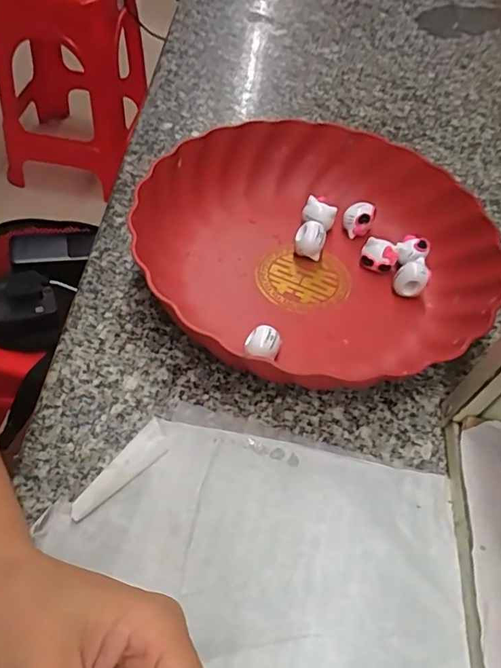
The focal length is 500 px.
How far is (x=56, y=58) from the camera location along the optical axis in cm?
192.9

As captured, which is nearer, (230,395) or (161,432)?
(161,432)

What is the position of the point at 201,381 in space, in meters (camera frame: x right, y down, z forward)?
(-0.032, 0.032, 0.319)

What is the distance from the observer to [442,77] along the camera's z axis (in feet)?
2.037

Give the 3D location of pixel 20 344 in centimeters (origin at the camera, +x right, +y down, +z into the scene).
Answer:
(-30.1, 1.5, 63.4)

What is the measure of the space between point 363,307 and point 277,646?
233 mm

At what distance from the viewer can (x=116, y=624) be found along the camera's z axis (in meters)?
0.141

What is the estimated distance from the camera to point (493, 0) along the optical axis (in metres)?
0.766

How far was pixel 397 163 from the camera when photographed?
0.430 metres

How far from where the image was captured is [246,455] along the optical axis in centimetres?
28.3

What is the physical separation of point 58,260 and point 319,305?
438 mm

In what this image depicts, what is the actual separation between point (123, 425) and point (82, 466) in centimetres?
3.4

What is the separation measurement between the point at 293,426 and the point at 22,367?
17.62 inches

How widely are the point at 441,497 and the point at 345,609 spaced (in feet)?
0.283

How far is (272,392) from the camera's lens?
1.050 feet

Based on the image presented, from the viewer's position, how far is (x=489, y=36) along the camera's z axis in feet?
2.311

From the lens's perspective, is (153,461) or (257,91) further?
(257,91)

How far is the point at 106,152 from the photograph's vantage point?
5.622ft

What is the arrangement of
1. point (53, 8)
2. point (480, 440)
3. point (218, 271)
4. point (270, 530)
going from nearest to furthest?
point (270, 530), point (480, 440), point (218, 271), point (53, 8)

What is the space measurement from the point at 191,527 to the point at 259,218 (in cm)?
26.8

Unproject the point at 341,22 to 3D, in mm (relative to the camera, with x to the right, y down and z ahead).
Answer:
(107, -380, 709)

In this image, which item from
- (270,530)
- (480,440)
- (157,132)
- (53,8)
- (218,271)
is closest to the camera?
(270,530)

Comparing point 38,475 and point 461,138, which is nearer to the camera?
point 38,475
